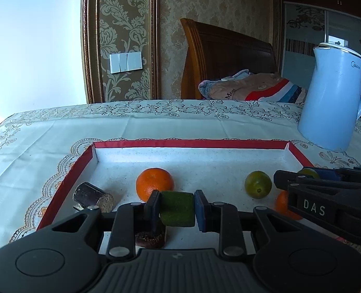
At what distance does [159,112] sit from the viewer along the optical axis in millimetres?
480

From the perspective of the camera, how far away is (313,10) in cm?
213.9

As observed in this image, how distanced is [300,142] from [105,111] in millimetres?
482

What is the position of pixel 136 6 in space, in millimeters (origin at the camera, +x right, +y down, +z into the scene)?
(-204, -667, 739)

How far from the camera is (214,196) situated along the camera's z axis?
228mm

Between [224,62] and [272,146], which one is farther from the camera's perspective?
[224,62]

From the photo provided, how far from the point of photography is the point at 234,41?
1405 millimetres

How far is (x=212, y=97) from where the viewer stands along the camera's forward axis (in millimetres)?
1058

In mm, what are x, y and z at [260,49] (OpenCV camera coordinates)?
(899, -1085, 1849)

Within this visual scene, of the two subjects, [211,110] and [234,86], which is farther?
[234,86]

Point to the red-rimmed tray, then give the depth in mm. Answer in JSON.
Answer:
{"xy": [190, 144], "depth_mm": 282}

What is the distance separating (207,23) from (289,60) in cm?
254.3

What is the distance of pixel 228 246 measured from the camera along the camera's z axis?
0.206 ft

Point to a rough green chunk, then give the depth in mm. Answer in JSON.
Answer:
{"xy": [178, 209], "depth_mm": 130}

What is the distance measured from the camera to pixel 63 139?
0.35m

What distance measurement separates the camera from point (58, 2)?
1.642 feet

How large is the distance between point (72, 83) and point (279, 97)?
135.2 cm

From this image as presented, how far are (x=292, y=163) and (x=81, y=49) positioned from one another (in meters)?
0.81

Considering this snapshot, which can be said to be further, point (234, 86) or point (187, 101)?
point (234, 86)
